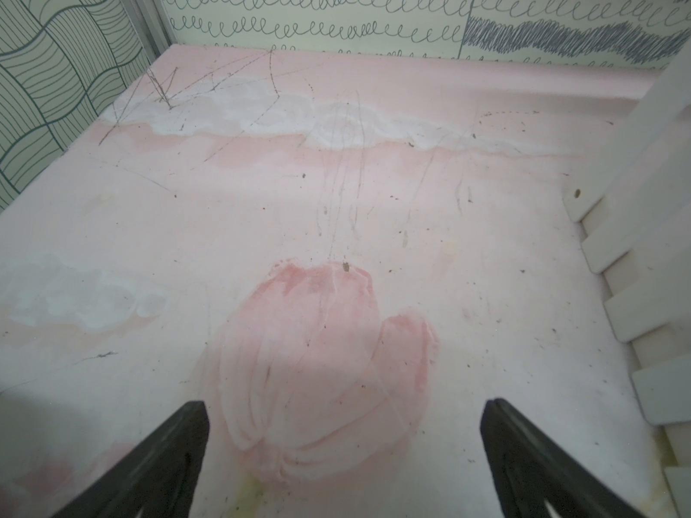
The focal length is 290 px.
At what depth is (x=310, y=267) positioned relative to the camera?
0.18 metres

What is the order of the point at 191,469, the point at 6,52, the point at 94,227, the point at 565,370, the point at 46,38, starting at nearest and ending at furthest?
1. the point at 191,469
2. the point at 565,370
3. the point at 94,227
4. the point at 6,52
5. the point at 46,38

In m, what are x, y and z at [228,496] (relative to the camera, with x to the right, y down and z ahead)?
(-0.049, 0.092, 0.122)

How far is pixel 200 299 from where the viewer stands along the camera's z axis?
0.17 metres

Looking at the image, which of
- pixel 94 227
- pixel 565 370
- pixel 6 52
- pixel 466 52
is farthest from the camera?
pixel 466 52

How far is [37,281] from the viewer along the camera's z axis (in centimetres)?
17.7

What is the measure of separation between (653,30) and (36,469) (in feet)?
1.98

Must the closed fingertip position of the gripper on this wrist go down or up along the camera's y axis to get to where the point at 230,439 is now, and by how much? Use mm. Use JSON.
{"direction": "down", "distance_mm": 28}

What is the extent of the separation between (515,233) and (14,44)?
1.418 ft

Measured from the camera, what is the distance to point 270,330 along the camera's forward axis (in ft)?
0.52

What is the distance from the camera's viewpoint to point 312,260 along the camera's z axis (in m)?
0.18

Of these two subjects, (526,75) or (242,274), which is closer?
(242,274)

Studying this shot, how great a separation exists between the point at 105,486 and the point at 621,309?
8.68 inches

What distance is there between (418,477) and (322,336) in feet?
0.24

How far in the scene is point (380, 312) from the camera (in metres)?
0.17

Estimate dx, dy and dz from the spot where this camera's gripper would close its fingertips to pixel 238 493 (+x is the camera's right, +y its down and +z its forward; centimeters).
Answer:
(-4.4, 4.3, 2.7)

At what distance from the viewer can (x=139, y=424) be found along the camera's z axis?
0.14 m

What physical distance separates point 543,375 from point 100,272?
25.8cm

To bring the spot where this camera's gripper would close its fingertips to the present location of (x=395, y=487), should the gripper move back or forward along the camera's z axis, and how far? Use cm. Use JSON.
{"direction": "forward", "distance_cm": 2.7}

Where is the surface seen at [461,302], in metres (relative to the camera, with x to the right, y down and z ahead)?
(0.066, 0.023, 0.168)

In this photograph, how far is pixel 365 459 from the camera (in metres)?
0.13

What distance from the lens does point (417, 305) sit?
0.547 ft

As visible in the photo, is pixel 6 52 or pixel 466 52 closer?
pixel 6 52

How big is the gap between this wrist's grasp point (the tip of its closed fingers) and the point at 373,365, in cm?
5.5

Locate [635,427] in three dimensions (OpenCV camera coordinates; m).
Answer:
(0.132, 0.072, 0.134)

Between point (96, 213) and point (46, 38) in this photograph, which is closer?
point (96, 213)

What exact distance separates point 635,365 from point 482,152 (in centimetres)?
16.5
